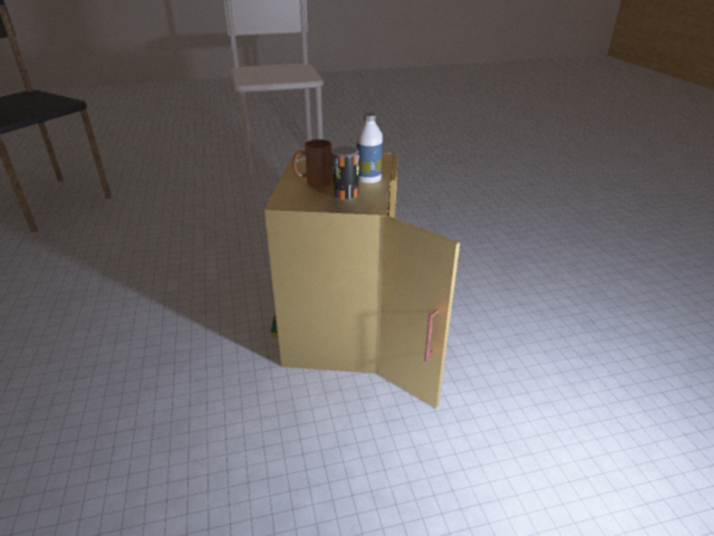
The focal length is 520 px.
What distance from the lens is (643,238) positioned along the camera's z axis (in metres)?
2.20

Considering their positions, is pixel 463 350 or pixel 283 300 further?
pixel 463 350

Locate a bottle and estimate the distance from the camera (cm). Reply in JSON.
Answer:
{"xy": [369, 150], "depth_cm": 134.7}

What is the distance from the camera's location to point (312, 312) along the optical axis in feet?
4.69

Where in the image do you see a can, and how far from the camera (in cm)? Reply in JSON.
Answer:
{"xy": [345, 172], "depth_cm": 126.3}

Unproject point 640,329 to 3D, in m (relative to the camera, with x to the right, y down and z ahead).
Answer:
(0.937, 0.204, 1.702)

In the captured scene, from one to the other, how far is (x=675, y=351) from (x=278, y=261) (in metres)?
1.26

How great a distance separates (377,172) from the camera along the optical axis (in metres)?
1.39

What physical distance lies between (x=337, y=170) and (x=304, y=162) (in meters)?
0.28

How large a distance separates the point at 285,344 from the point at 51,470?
650 millimetres

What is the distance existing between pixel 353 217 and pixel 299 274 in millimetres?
227

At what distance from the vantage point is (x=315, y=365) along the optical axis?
154.2cm

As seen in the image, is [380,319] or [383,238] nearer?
[383,238]

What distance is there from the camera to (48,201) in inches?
97.78

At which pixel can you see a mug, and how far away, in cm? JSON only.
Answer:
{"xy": [316, 163], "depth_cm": 133.7}

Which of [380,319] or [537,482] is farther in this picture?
[380,319]

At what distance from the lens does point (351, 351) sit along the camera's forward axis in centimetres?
149.6

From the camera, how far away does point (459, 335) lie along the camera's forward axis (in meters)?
1.68

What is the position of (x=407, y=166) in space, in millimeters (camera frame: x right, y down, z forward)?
(279, -556, 2839)

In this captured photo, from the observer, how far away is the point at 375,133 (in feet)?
4.38
